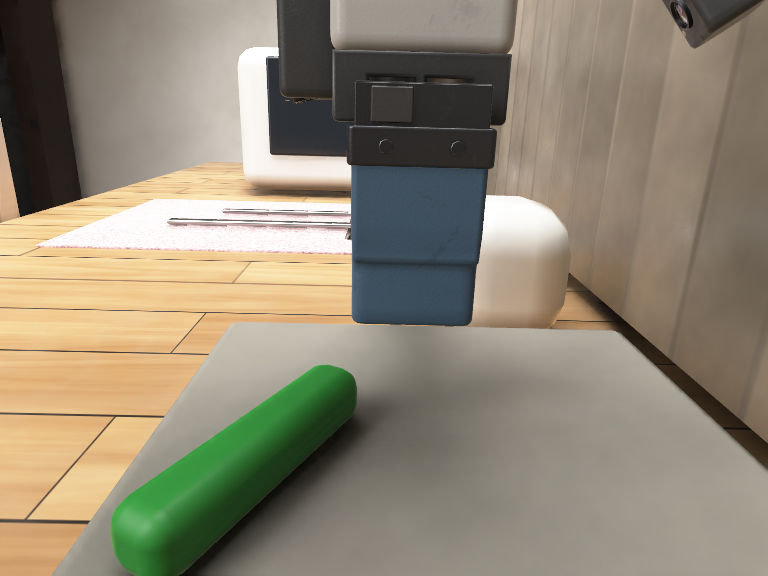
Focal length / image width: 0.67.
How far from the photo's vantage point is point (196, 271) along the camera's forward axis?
2.053 ft

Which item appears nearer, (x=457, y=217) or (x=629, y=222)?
(x=457, y=217)

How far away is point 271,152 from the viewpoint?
1143mm

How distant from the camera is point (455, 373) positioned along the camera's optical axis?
0.225 meters

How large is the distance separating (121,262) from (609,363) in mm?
601

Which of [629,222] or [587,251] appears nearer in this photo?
[629,222]

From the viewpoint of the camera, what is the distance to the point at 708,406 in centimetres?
36.1

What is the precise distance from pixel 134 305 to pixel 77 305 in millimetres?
54

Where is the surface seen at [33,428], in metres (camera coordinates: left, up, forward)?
(0.212, -0.085, 0.316)

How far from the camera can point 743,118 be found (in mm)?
313

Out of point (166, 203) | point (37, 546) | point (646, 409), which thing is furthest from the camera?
point (166, 203)

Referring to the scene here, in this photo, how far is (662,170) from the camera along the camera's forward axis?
1.317ft

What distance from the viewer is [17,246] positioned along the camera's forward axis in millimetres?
712

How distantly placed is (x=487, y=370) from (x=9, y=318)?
0.458 metres

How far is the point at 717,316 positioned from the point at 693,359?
39 millimetres

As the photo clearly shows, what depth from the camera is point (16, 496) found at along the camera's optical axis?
262 mm

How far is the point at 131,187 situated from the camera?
1.246 m

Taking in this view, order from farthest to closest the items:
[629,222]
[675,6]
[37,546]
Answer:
1. [629,222]
2. [37,546]
3. [675,6]

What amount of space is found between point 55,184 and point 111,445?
2.259 metres

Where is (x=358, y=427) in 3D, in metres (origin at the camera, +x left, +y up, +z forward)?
(0.009, -0.049, 0.185)

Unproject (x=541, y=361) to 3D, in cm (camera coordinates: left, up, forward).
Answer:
(-7.2, -3.4, 23.9)

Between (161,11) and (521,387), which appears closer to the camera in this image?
(521,387)

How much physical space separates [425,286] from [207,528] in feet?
0.289
